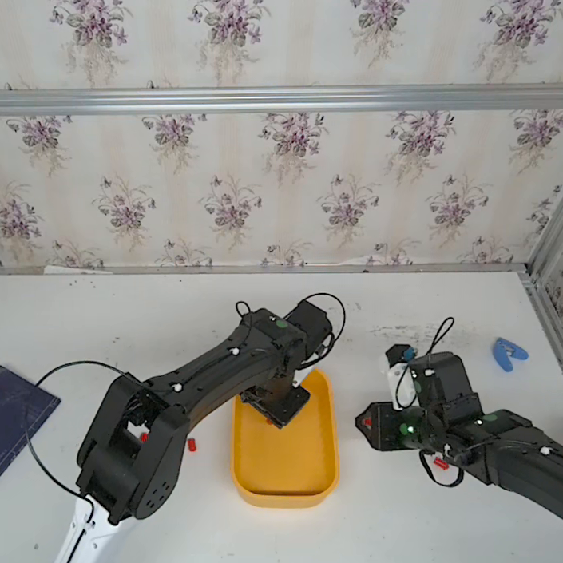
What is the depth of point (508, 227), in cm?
120.3
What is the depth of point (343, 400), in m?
1.035
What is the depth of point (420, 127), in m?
1.042
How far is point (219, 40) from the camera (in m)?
0.922
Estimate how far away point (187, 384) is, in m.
0.617
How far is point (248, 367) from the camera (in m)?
0.670
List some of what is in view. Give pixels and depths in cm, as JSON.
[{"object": "blue plastic clip", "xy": [501, 347], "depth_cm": 108.5}]
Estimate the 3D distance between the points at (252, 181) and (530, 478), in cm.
73.6
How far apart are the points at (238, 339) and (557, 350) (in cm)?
75.5
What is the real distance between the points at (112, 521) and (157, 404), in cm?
12.7
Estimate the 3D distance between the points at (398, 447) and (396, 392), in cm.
8.3
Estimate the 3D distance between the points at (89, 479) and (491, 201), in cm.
94.8
